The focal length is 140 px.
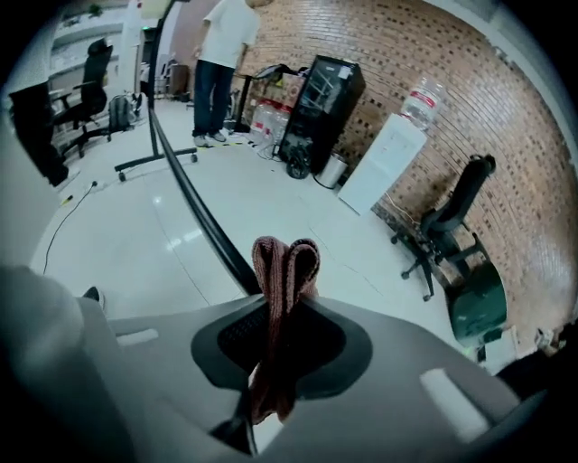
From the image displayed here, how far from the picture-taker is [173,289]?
0.34m

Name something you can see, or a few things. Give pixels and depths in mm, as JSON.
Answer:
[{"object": "folded reddish cloth", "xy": [284, 271], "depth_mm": 97}]

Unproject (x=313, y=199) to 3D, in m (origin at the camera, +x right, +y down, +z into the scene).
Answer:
(0.215, -0.202, 0.912)

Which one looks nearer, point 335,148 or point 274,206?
point 274,206

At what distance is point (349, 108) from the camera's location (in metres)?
0.85

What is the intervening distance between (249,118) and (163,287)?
1.84 metres

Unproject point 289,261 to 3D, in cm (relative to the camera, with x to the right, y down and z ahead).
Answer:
(0.5, 2.4, 9.9)

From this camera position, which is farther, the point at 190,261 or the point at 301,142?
the point at 301,142

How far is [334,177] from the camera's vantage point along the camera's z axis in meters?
1.05

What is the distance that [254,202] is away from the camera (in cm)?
70.1

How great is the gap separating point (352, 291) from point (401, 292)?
0.43 metres

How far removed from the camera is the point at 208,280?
15.46 inches

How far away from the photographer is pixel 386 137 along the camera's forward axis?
66.0 centimetres

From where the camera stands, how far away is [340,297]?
0.51 m

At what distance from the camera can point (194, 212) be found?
14.0 centimetres

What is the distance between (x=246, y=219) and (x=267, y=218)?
10.5 centimetres

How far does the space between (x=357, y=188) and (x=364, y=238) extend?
1.202ft
